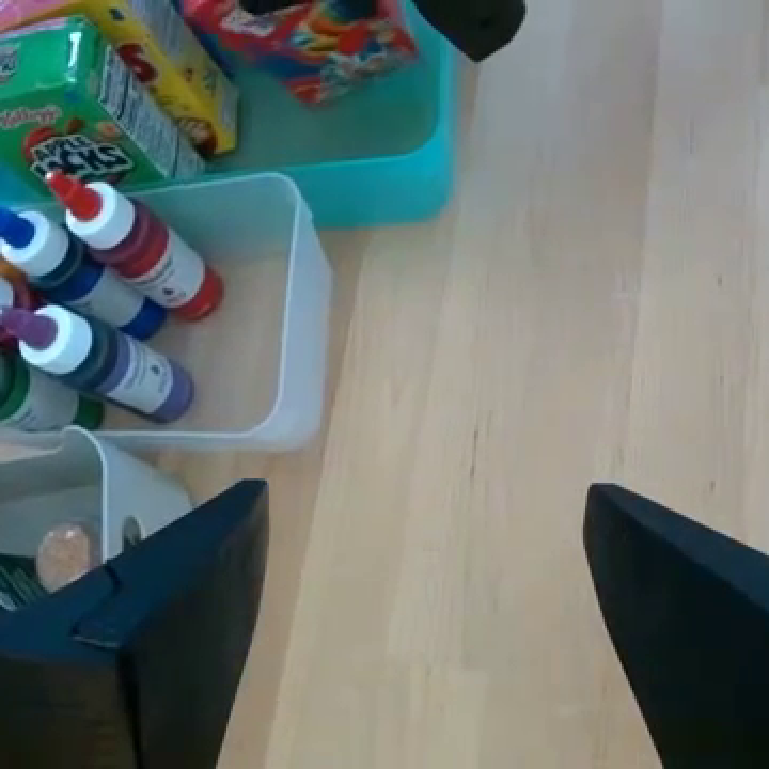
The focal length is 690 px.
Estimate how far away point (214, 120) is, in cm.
39.2
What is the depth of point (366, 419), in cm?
34.7
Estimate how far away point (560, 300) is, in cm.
33.5
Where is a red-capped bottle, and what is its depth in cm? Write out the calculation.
Location: (124, 233)
Edge pixels: (112, 268), (153, 213)
Apparent size = sqrt((153 - 112)^2 + (268 - 213)^2) = 69 px
Real size ≈ 3.2 cm
Depth = focal length * real size / apparent size = 690 * 3.2 / 69 = 32.0 cm
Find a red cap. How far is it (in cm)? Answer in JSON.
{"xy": [77, 195], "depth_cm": 29.6}
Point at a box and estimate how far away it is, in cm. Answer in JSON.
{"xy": [52, 105], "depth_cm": 31.3}
